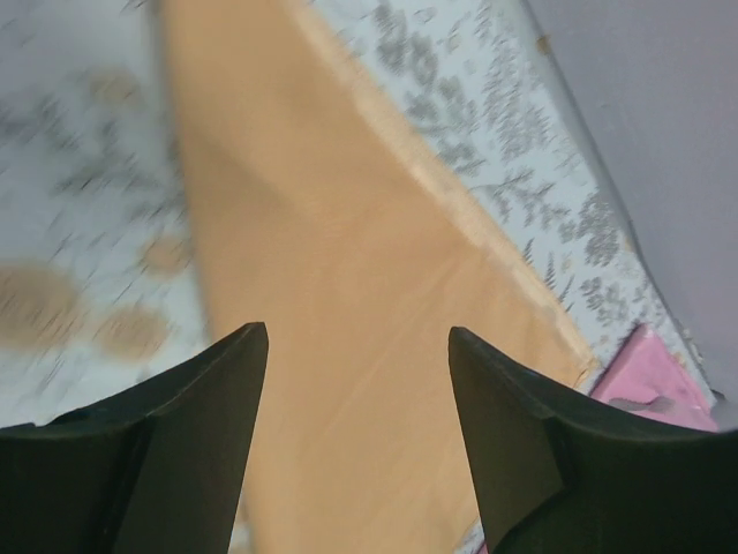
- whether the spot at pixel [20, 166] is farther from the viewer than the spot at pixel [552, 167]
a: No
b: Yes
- a: No
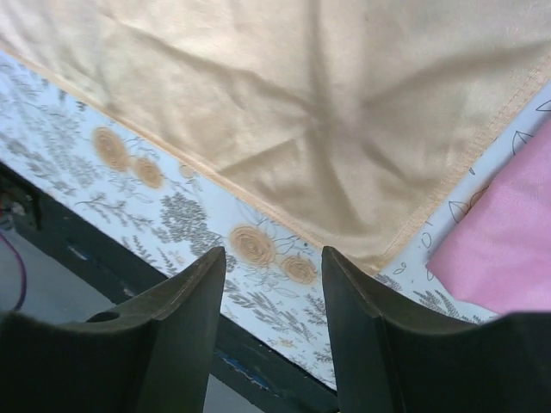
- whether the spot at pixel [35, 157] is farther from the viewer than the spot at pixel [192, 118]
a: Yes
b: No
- a: Yes
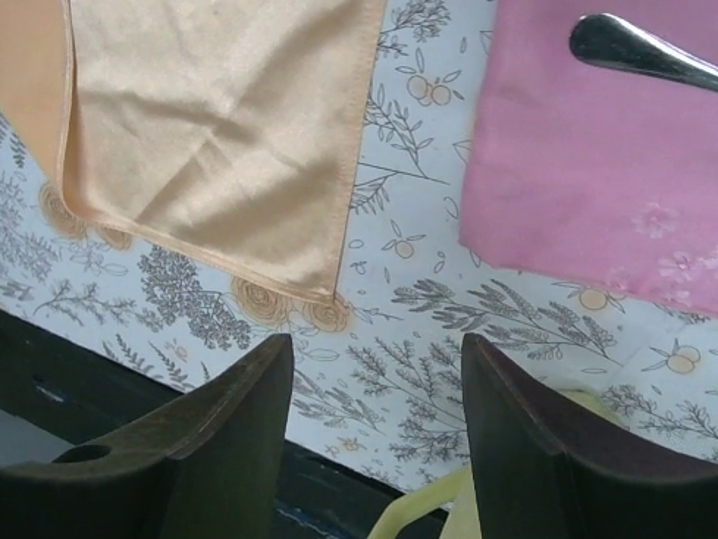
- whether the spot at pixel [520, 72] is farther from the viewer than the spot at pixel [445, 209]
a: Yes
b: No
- b: No
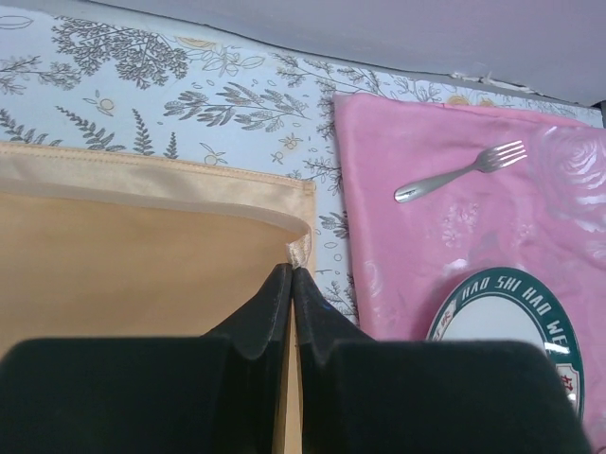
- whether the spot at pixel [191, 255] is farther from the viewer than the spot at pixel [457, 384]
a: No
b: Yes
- b: Yes
